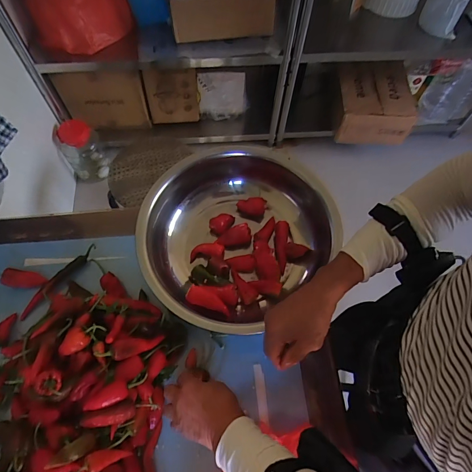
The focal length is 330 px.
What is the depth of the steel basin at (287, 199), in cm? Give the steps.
Endpoints: (135, 240), (342, 240)
Actual span ≈ 39.6 cm
Span in the image = 342 - 135 = 207 px
Distance = focal length * actual span / span in the image = 330 * 39.6 / 207 = 63.1 cm
